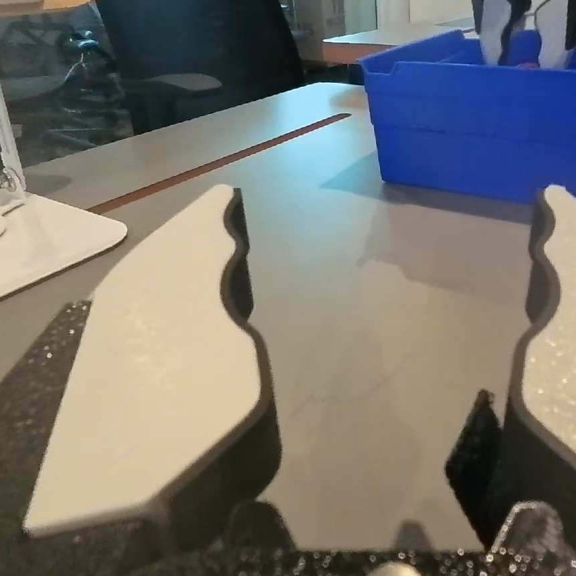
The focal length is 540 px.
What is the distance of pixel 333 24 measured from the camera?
410.2 cm

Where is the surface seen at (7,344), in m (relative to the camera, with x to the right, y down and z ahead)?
(-0.136, 0.025, 0.313)

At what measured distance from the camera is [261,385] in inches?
3.11

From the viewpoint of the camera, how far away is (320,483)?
205 mm

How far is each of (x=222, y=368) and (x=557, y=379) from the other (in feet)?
0.16

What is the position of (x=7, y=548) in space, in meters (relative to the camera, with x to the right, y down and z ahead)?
(-0.028, 0.027, 0.067)

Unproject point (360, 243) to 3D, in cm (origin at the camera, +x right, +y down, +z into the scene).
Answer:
(5.3, -3.2, 35.7)

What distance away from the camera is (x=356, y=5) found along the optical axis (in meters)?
4.03

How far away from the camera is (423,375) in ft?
0.79

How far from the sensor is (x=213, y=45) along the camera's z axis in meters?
1.22

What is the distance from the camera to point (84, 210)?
44.9 cm

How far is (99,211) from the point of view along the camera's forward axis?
45.8 centimetres

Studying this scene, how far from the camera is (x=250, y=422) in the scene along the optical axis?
75mm
